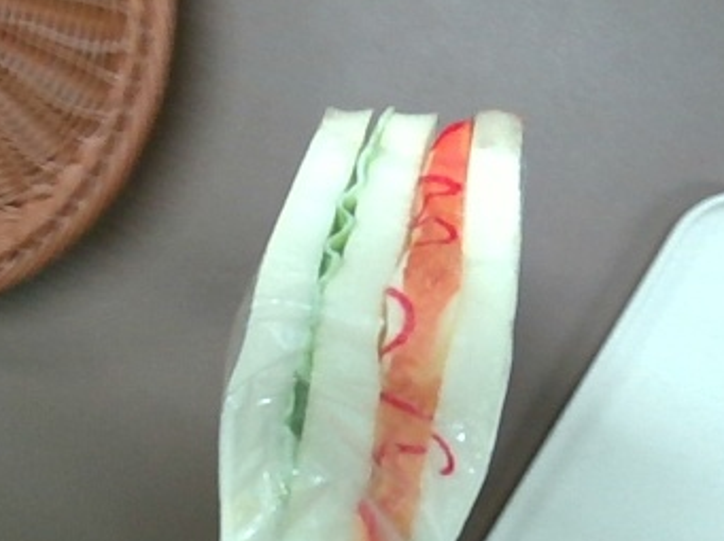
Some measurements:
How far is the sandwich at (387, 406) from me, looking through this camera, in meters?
approx. 0.132 m
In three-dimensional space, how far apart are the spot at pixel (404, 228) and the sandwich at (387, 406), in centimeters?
approx. 3.3 cm
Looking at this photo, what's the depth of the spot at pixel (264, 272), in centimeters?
approx. 14.6 cm
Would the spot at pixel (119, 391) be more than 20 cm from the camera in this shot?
yes
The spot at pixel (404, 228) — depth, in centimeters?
approx. 14.7 cm
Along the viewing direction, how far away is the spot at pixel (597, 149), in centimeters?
approx. 38.8 cm
